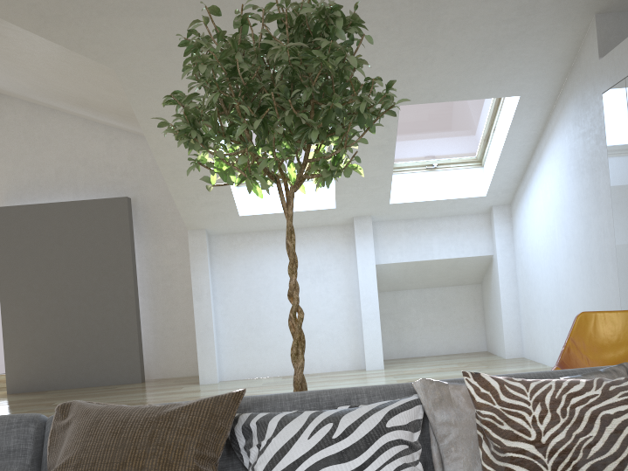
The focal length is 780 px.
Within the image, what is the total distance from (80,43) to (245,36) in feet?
11.5

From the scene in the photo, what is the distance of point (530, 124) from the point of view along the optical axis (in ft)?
23.5

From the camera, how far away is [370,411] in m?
2.04

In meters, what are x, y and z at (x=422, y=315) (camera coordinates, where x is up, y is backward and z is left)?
(-0.99, -9.58, -1.35)

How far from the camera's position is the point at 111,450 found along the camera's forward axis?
197 centimetres

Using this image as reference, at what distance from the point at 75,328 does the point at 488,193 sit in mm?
5084

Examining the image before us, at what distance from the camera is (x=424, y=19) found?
5777mm

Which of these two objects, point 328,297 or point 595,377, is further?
point 328,297

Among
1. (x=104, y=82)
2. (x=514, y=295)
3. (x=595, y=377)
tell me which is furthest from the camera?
(x=514, y=295)

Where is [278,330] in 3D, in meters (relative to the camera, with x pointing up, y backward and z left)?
(-1.08, -8.75, 0.40)

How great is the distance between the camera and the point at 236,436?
2107 mm

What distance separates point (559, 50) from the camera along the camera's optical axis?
620cm

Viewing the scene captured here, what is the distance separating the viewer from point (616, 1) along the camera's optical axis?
5.73 meters

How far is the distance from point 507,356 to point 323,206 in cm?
263

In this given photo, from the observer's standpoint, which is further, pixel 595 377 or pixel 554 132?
pixel 554 132

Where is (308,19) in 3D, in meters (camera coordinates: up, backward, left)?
(0.68, -2.47, 0.02)

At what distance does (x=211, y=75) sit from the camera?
2684 mm

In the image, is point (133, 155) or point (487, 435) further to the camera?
point (133, 155)

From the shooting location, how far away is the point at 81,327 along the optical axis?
9.32 metres

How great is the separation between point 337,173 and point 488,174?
19.2 ft

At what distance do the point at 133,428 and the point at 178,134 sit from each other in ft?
3.09

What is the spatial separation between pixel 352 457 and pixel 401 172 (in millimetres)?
6721

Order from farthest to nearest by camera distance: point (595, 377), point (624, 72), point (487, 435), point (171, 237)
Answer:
point (171, 237), point (624, 72), point (595, 377), point (487, 435)
